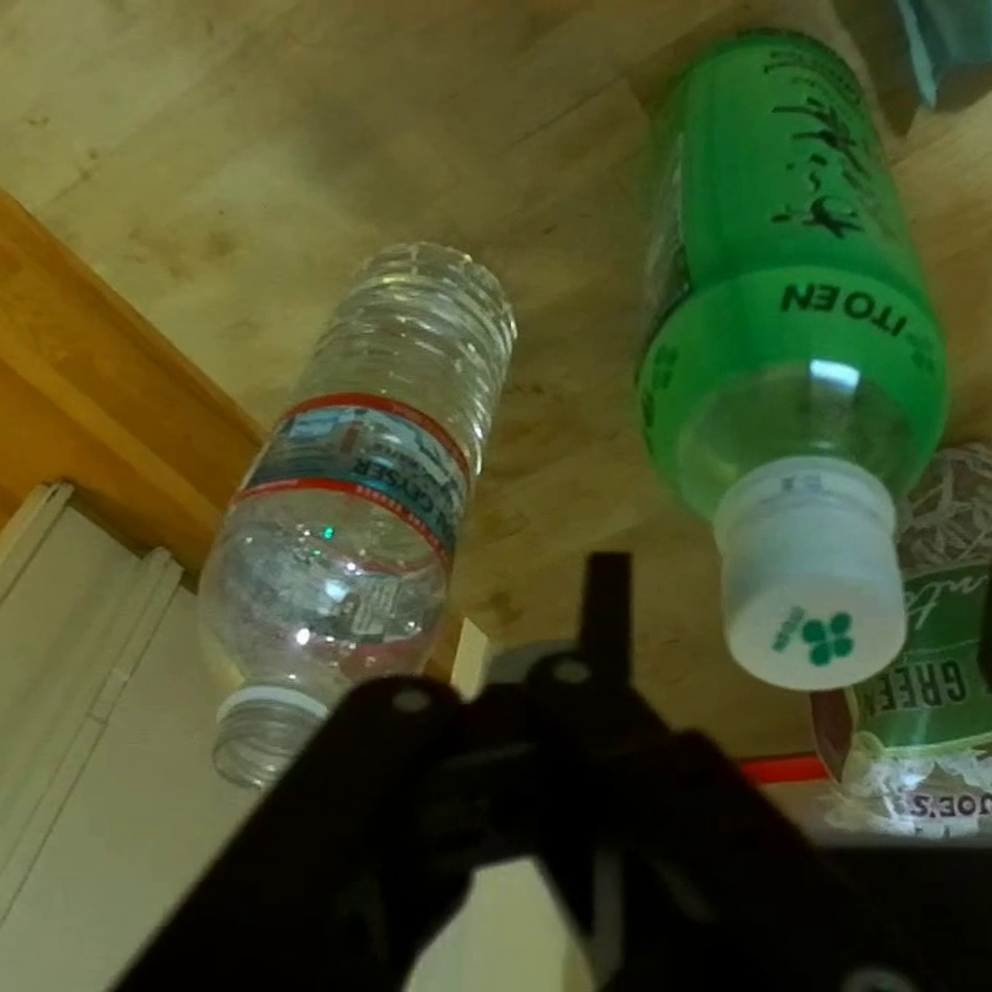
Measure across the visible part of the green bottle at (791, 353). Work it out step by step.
Physical span ≈ 6.0 cm
Edge pixels: (638, 400), (932, 311)
Apparent span = √((932 − 638)² + (400 − 311)²) = 307 px
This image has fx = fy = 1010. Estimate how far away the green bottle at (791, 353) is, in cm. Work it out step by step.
Depth = focal length × physical span / apparent span = 1010 × 6.0 / 307 = 19.7 cm
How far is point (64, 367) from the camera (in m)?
1.546
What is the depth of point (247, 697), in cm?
22.9
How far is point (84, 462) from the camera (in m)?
1.672
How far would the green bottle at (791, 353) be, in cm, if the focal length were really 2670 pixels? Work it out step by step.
Depth = focal length × physical span / apparent span = 2670 × 6.0 / 307 = 52.2 cm
